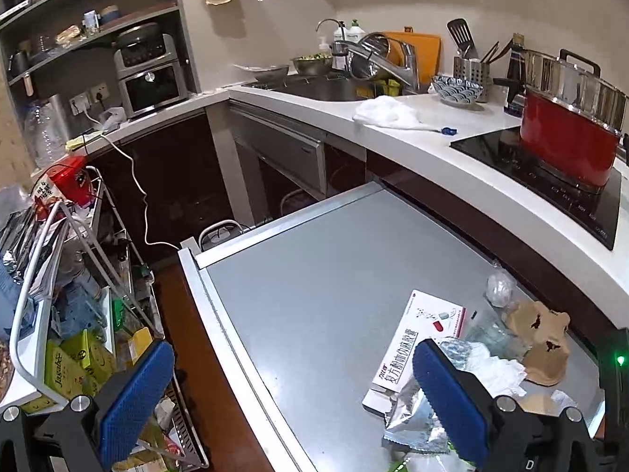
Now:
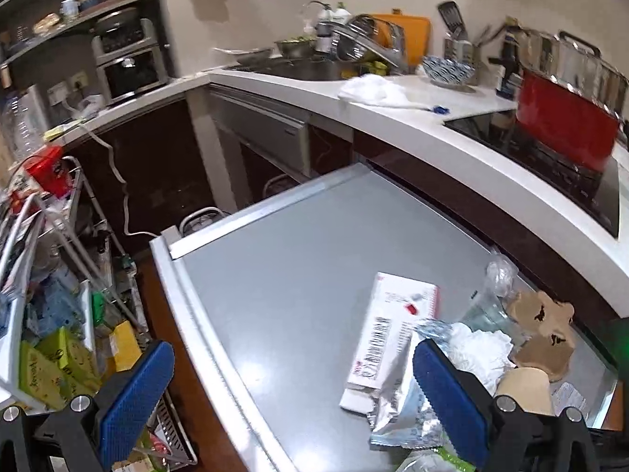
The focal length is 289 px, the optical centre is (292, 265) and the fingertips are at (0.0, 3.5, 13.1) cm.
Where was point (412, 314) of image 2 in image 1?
[438, 330]
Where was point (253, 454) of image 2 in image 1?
[274, 448]
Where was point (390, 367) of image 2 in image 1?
[410, 374]
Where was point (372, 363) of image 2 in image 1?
[396, 369]
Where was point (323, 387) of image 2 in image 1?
[343, 391]
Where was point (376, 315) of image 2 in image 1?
[406, 327]
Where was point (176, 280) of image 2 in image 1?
[202, 288]
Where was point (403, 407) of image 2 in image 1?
[416, 411]
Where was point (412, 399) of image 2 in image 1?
[425, 405]
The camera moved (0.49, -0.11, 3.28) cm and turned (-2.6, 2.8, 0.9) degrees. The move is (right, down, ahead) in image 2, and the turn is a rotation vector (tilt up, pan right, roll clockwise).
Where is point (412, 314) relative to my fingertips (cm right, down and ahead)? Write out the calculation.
Same point in image 1: (438, 330)
Lens distortion: too large to triangulate
Estimated depth ~ 26.0 cm
Right of the camera ~ 11.6 cm
Down from the camera ~ 4.7 cm
Offset = (right, down, depth) - fingertips = (11.6, 4.7, 26.0) - (0.0, 3.5, 13.1) = (11.6, 1.2, 12.9) cm
Between the fingers? no
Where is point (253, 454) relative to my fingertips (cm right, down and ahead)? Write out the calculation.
Same point in image 1: (274, 448)
Lens distortion: too large to triangulate
Estimated depth ~ 19.0 cm
Right of the camera ~ -3.0 cm
Down from the camera ~ 14.8 cm
Offset = (right, down, depth) - fingertips = (-3.0, 14.8, 19.0) - (0.0, 3.5, 13.1) = (-3.0, 11.3, 5.9) cm
Between the fingers? no
